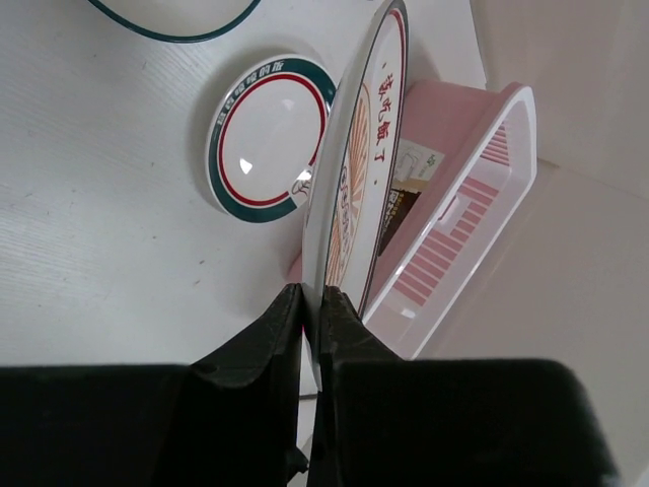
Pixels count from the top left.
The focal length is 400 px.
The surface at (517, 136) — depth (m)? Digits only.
0.581
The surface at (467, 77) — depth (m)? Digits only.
0.659
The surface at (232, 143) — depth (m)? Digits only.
0.387
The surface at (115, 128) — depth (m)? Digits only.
0.303
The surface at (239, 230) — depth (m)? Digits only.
0.455
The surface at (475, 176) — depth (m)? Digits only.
0.743
